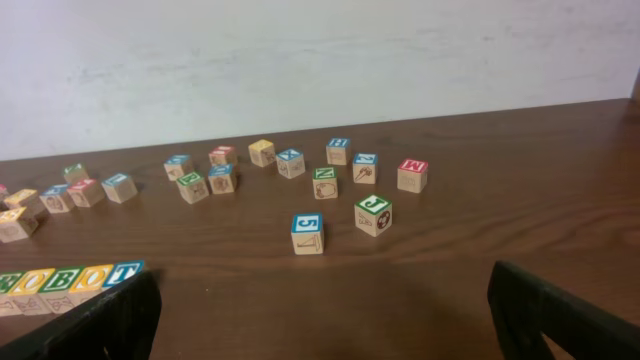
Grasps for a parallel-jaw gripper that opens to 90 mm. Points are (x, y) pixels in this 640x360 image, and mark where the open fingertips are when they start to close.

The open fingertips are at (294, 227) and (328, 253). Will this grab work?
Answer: Yes

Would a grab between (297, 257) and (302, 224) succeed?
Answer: Yes

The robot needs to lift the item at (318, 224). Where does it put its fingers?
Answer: [[285, 240], [334, 238]]

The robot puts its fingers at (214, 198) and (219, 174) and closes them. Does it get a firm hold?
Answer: Yes

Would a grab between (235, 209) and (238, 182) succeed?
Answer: No

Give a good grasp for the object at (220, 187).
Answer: [[221, 196], [238, 172]]

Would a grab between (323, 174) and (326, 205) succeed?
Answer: Yes

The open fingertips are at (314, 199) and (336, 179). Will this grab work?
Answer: Yes

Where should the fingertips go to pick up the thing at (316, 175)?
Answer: [[306, 190], [344, 187]]

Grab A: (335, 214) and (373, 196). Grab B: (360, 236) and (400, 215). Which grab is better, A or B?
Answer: B

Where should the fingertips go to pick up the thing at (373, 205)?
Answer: [[350, 206], [402, 235]]

